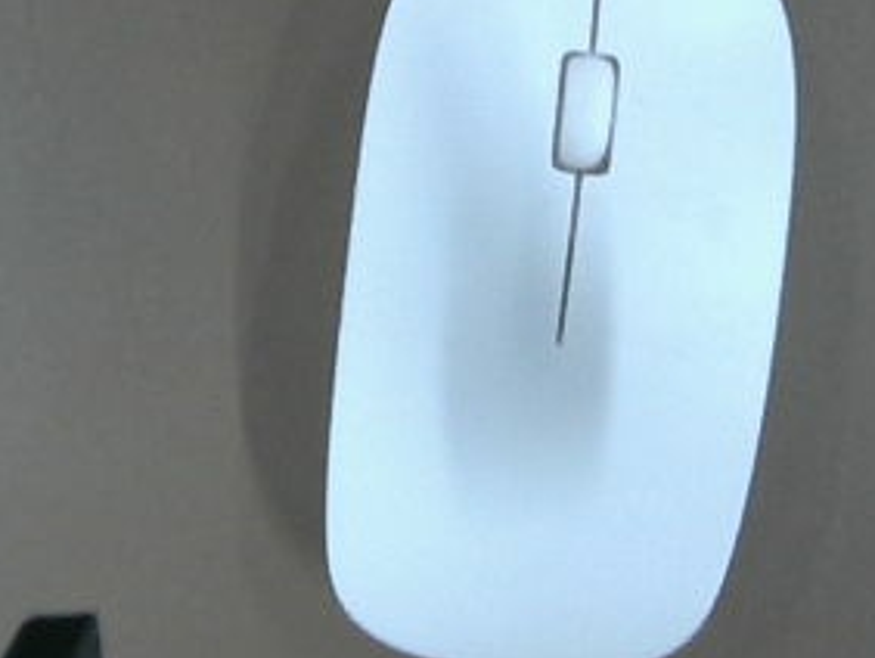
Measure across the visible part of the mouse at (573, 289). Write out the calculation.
Physical size: about 5.8 cm
Edges: (345, 263), (776, 312)
Apparent size = sqrt((776 - 345)^2 + (312 - 263)^2) = 434 px
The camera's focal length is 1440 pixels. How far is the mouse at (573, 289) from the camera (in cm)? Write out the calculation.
Distance from the camera = focal length * physical size / apparent size = 1440 * 5.8 / 434 = 19.2 cm
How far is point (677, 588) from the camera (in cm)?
20.3
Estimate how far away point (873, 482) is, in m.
0.218
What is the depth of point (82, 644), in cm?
13.9
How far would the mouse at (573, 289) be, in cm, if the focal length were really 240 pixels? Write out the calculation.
Distance from the camera = focal length * physical size / apparent size = 240 * 5.8 / 434 = 3.2 cm
